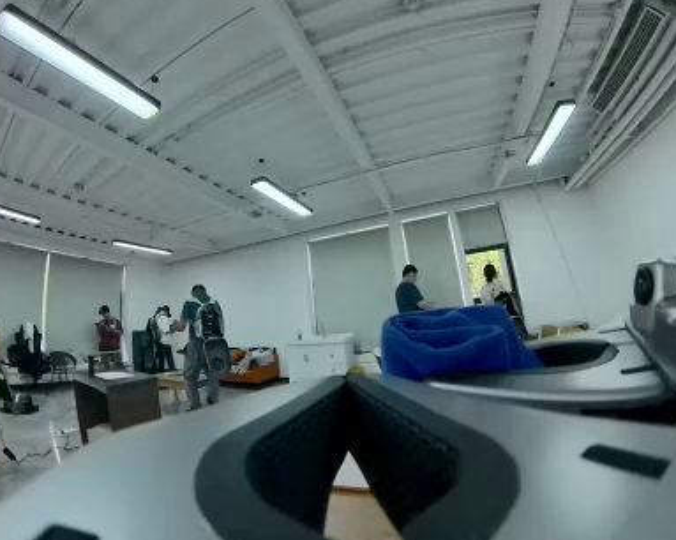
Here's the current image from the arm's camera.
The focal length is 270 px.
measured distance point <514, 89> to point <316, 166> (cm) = 230
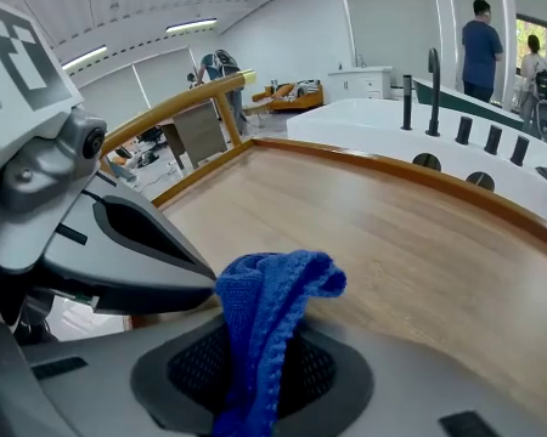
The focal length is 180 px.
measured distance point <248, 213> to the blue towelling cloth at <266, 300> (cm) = 13
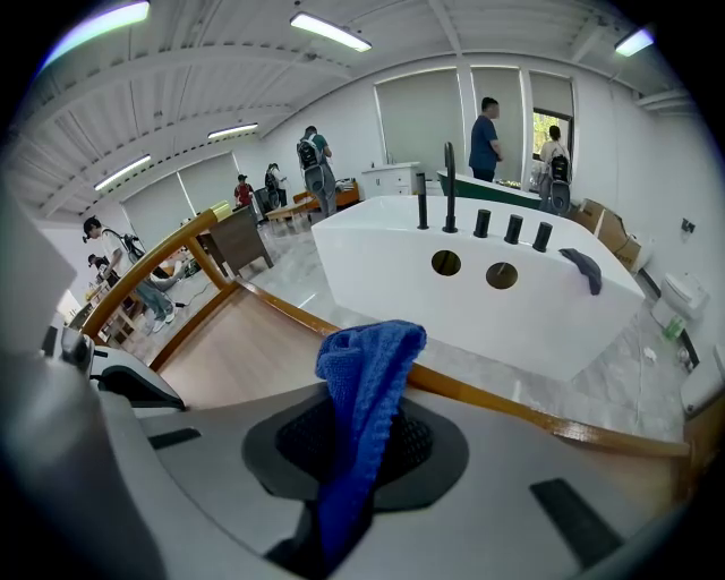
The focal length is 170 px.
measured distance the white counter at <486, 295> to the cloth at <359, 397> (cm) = 68
